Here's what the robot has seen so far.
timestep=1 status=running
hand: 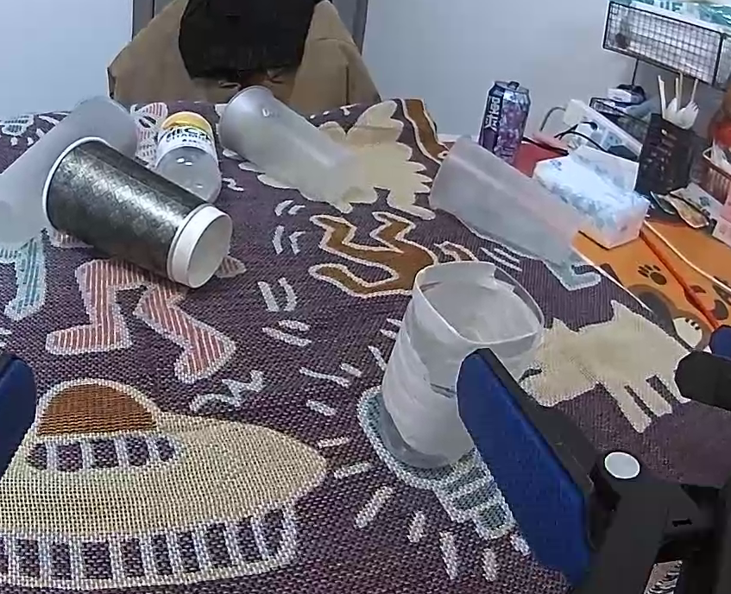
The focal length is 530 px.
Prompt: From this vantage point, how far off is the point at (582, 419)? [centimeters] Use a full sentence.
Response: From the viewpoint of this photo, the point at (582, 419) is 35.2 cm away.

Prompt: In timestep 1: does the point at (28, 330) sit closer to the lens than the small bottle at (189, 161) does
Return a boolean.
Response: True

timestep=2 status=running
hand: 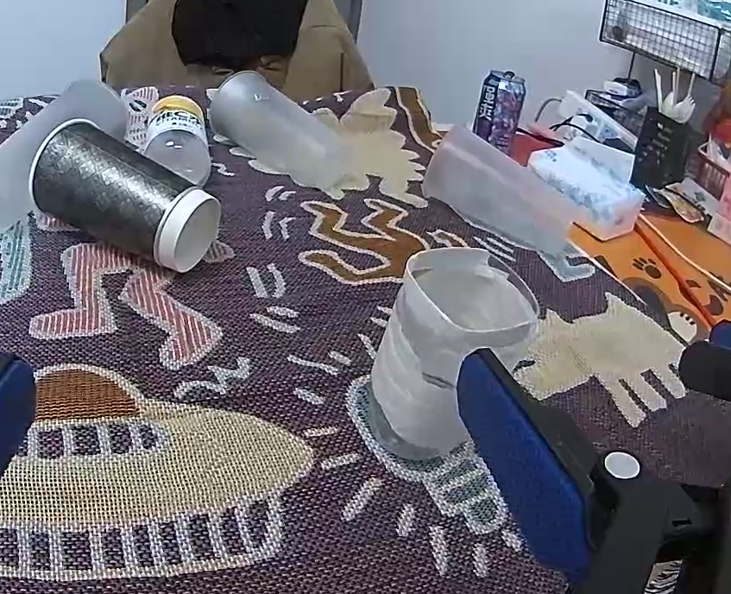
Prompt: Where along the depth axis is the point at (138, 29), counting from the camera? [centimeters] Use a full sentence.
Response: In camera coordinates, the point at (138, 29) has a depth of 97.9 cm.

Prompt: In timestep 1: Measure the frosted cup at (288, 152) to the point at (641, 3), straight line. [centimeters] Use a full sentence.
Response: From the frosted cup at (288, 152) to the point at (641, 3) it is 74.9 cm.

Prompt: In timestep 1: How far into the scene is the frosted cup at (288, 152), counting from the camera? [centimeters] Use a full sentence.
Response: Relative to the camera, the frosted cup at (288, 152) sits at a depth of 53.8 cm.

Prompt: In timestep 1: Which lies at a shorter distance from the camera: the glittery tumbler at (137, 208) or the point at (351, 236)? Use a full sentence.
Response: Looking at the glittery tumbler at (137, 208) and the point at (351, 236), what sits nearer the lens is the glittery tumbler at (137, 208).

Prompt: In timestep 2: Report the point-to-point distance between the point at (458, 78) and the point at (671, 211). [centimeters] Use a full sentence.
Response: The point at (458, 78) and the point at (671, 211) sit about 94.4 cm from each other.

